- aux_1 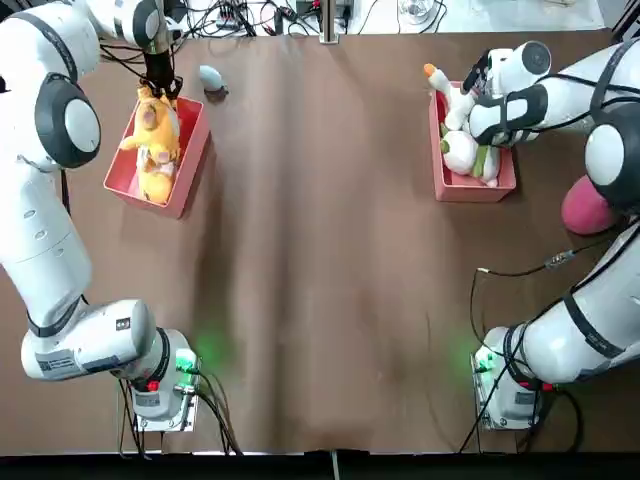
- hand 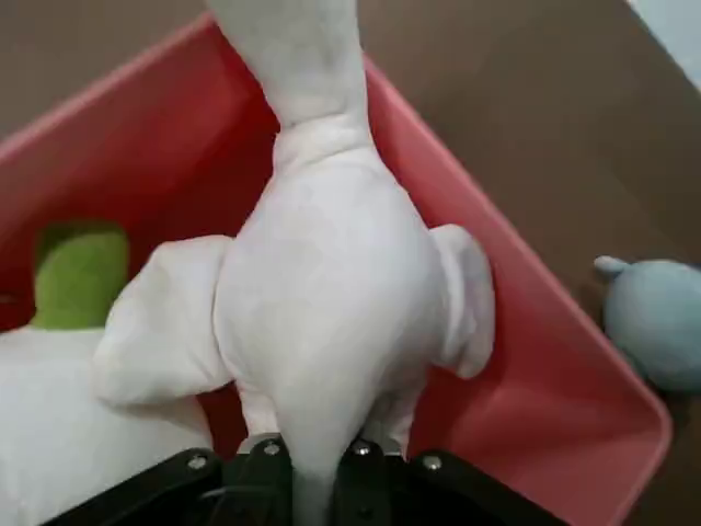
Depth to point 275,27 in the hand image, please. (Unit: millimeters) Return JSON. {"estimate_mm": 120}
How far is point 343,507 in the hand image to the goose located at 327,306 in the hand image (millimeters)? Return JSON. {"estimate_mm": 54}
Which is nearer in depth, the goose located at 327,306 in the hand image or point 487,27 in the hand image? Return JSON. {"estimate": "goose located at 327,306 in the hand image"}
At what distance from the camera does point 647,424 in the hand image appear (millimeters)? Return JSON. {"estimate_mm": 176}
